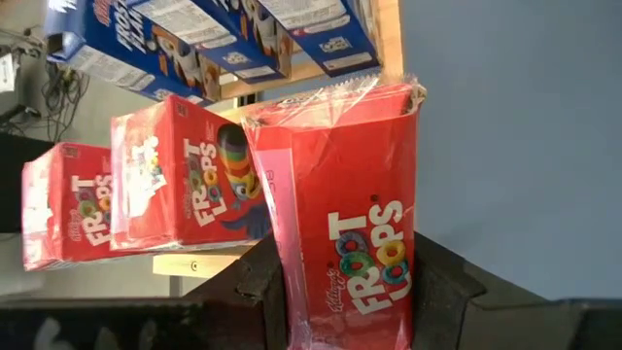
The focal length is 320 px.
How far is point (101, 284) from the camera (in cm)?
191.2
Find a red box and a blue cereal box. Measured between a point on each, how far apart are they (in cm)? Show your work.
Red box: at (65, 178), depth ≈ 18.6 cm
Blue cereal box: at (107, 40), depth ≈ 20.5 cm
Difference across the image ≈ 9.2 cm
Depth difference = 20.5 - 18.6 = 1.9 cm
Distance = √(difference across the image² + depth difference²) = √(9.2² + 1.9²) = 9.4 cm
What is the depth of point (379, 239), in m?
0.068
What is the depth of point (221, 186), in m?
0.177
